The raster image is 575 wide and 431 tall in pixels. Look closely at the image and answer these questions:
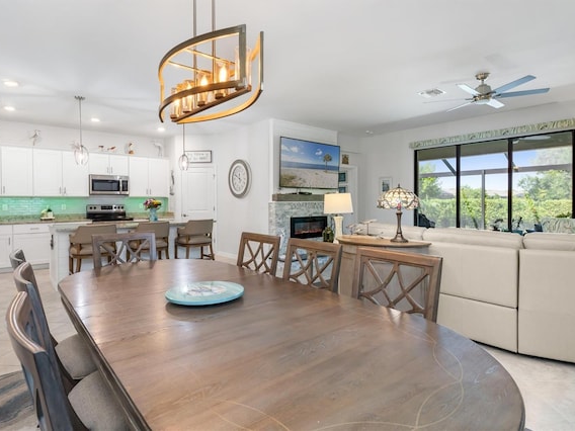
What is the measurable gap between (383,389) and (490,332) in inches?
96.8

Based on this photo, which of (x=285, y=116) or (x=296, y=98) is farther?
(x=285, y=116)

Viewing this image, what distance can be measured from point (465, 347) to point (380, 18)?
8.92 ft

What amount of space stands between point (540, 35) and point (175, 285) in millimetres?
3819

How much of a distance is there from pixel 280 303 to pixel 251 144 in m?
5.34

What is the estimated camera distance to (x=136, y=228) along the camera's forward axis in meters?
4.66

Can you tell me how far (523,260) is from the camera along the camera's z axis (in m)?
2.60

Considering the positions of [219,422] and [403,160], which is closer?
[219,422]

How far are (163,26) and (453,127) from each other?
5.57 meters

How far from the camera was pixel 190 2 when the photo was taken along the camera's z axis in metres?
2.61

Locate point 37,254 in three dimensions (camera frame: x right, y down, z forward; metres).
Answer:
(-4.37, 0.68, 6.00)

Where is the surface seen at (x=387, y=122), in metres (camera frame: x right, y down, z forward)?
(1.92, -1.78, 6.49)

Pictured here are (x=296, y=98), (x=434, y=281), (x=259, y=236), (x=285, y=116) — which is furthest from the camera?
(x=285, y=116)

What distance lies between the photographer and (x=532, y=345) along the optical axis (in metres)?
2.59

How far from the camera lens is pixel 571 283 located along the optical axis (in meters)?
2.44

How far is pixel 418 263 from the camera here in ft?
5.34

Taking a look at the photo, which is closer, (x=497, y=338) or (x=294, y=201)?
(x=497, y=338)

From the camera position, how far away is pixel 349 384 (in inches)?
34.5

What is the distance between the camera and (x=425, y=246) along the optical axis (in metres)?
3.05

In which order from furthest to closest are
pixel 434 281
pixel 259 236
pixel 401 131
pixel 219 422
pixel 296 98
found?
pixel 401 131, pixel 296 98, pixel 259 236, pixel 434 281, pixel 219 422

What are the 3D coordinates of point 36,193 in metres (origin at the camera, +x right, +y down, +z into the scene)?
(-4.52, -0.39, 6.19)

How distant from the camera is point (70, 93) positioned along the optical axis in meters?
4.66

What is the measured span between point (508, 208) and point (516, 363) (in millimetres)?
4222
